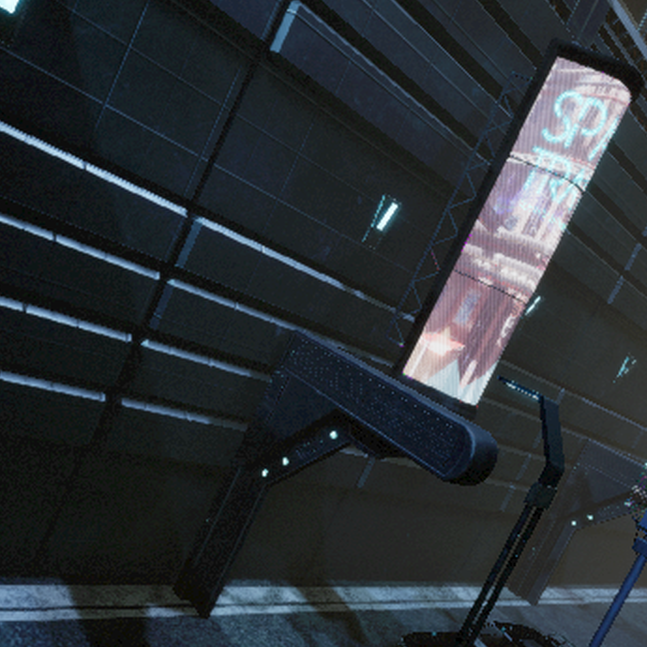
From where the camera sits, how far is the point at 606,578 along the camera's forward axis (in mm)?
24611

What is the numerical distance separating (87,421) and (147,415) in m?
0.92

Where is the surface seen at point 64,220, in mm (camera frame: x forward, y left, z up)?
(6847, 3167, 1256)

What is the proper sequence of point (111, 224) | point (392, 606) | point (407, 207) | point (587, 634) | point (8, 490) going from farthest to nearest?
1. point (587, 634)
2. point (392, 606)
3. point (407, 207)
4. point (8, 490)
5. point (111, 224)

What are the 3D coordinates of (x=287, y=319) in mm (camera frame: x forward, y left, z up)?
(10034, 668, 69)

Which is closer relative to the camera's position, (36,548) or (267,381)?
(36,548)

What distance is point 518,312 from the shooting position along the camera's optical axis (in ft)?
47.4

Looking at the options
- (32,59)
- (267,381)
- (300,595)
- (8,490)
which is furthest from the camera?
(300,595)

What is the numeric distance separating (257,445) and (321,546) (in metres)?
4.23

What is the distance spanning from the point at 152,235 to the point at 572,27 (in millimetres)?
9699

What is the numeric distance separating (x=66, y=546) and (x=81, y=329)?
3628mm

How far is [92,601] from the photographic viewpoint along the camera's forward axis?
874cm

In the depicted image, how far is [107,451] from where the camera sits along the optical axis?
8603mm

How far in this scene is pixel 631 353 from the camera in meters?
19.0

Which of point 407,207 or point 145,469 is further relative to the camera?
point 407,207

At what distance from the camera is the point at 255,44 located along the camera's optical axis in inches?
307

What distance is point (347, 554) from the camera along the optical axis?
44.3ft

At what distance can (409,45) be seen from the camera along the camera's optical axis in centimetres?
945

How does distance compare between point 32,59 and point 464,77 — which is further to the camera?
point 464,77

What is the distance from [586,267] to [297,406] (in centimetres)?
904

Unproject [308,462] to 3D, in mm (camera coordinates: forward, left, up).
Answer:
(9205, 303, -2088)

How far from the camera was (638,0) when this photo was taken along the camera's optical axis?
817 inches

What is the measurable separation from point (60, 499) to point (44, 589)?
131 centimetres
